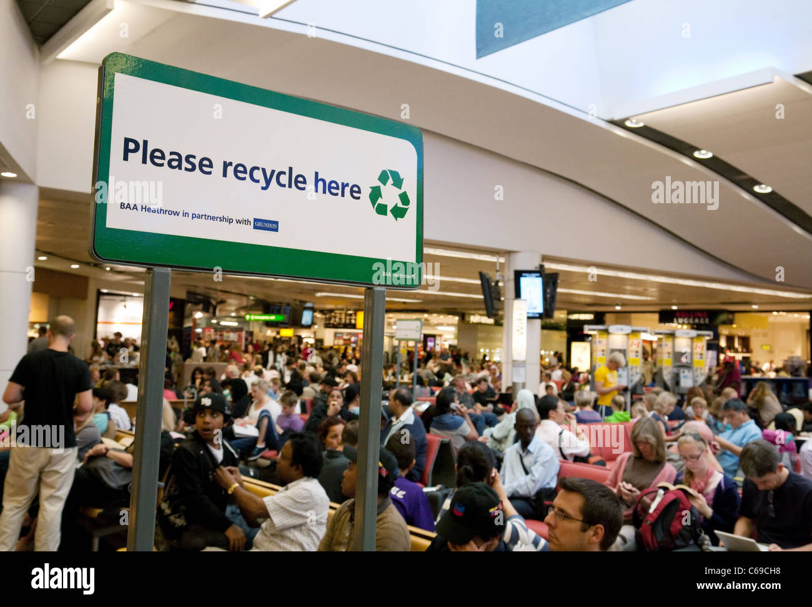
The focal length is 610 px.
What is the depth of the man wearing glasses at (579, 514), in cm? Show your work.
Edges: (544, 519), (623, 519)
True size ≈ 27.5 cm
Apparent size = 623 − 544 = 79 px
Depth = focal length × true size ÷ apparent size = 610 × 27.5 ÷ 79 = 212.3 cm
